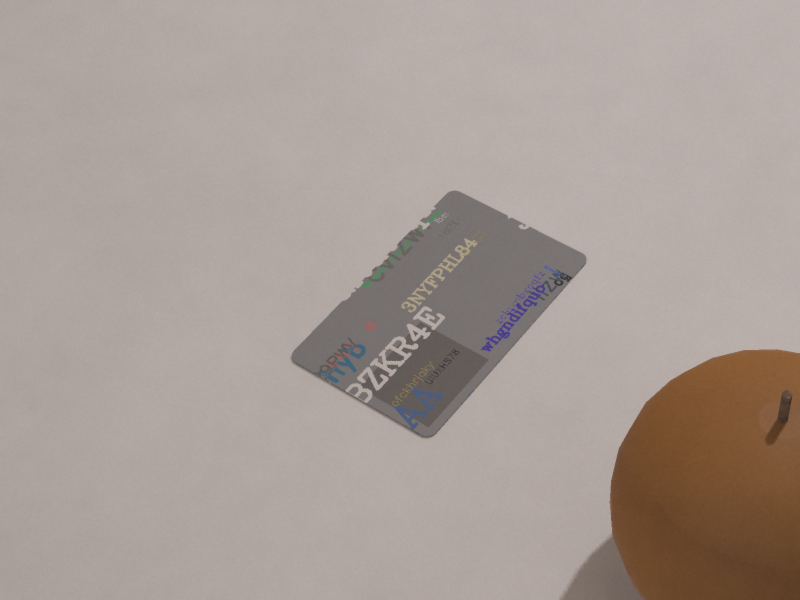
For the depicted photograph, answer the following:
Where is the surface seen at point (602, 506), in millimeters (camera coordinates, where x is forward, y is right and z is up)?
(509, 57, -59)

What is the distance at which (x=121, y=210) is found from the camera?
59.4 cm

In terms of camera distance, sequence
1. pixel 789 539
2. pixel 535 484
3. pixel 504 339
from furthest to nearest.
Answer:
pixel 504 339 → pixel 535 484 → pixel 789 539

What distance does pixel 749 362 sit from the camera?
0.45 meters

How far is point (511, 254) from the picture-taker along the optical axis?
1.873ft

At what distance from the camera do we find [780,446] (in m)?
0.43

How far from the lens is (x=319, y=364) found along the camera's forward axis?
0.55m

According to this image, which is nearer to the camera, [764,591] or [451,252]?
[764,591]

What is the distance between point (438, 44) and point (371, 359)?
0.470ft

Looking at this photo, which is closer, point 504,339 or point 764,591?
point 764,591

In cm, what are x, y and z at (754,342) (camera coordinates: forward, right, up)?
(54.4, 10.7, -1.3)

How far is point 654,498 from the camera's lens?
1.443 feet

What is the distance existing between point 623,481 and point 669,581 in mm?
28

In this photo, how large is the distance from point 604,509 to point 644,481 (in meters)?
0.07

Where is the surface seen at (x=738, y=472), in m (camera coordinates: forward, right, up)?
(0.429, 0.081, -0.041)

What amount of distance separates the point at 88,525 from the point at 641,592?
0.529 feet

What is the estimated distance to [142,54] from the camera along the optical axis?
2.108 ft

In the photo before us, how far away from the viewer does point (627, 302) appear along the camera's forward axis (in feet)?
1.83

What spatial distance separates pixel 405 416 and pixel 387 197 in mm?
90

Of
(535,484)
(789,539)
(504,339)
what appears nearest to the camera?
(789,539)

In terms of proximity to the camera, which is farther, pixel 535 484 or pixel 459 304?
pixel 459 304

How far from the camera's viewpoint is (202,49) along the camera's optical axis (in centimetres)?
64.2

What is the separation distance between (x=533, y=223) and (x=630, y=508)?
0.15 m
